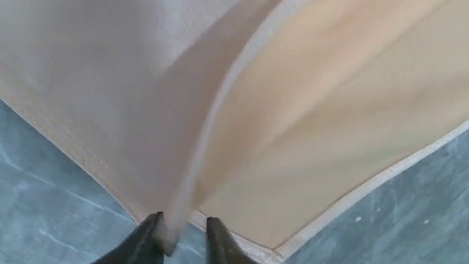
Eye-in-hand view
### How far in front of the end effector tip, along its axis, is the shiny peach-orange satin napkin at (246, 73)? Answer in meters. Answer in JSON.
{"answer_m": 0.045}

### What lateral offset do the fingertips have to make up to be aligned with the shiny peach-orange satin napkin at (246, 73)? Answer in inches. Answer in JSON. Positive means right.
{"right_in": 0.9}

